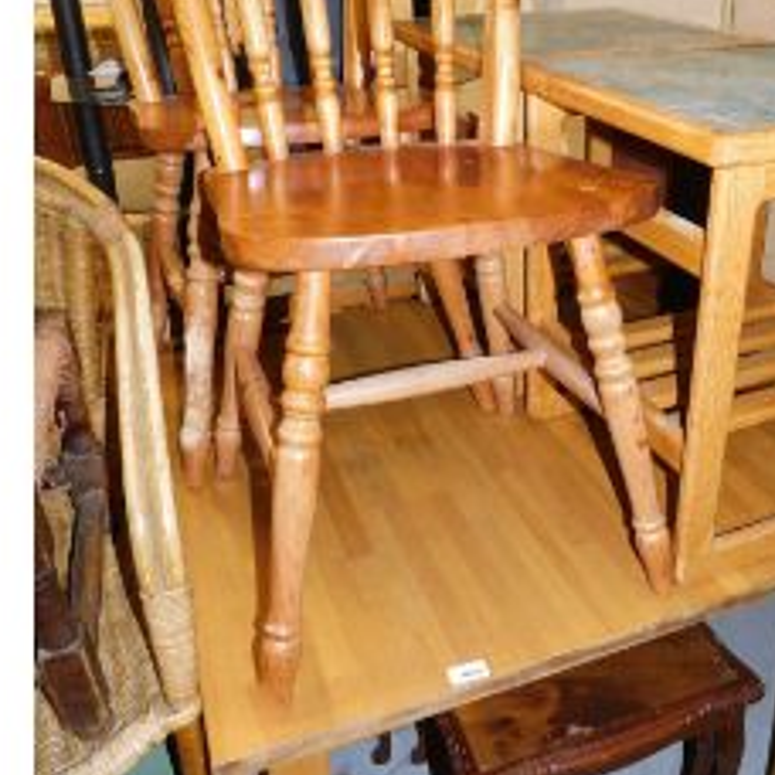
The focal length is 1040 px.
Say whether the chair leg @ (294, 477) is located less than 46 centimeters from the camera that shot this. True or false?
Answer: False.
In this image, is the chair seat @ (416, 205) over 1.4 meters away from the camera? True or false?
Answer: False.
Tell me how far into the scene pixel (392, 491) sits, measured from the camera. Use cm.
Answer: 129.8 centimeters.
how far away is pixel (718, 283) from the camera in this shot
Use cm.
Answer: 96.7 centimeters.
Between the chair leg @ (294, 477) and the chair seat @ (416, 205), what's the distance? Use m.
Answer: 0.279 meters.
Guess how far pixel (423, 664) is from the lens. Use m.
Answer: 1.035 meters.
